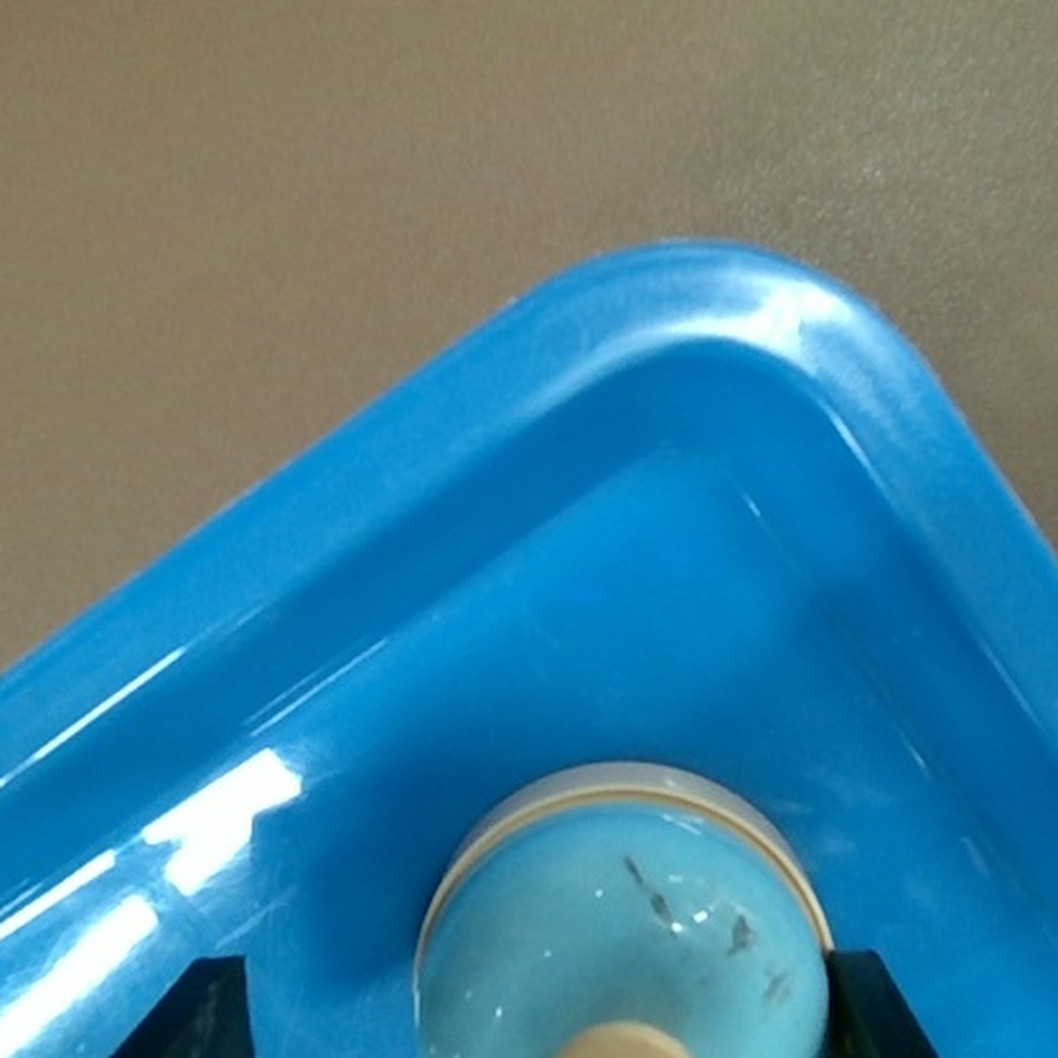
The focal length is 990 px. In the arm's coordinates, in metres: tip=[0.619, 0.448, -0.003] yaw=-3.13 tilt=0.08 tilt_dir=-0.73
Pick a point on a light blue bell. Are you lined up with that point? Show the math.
Light blue bell: at (621, 1005)
Going straight down, the gripper lands at: (536, 972)
Error right in the image: about 0.016 m
Error up in the image: about 0.016 m, after correcting for the viewing angle (in raw pixels, the point is below the landing spot)
Image right, in the arm's axes = (cos(yaw), sin(yaw)) = (cos(-3.13), sin(-3.13)) = (-1.000, -0.012)
Image up, in the arm's axes = (-sin(yaw), cos(yaw)) = (0.012, -1.000)
Move = error right * image right + error up * image up = 0.016 * (-1.000, -0.012) + 0.016 * (0.012, -1.000) = (-0.016, -0.016) m
Target = tip + move = (0.619, 0.448) + (-0.016, -0.016) = (0.603, 0.432) m
Distance to move = sqrt((-0.016)^2 + (-0.016)^2) = 0.023 m
Lined up (within 0.02 m)? 0.023 >= 0.02, so no
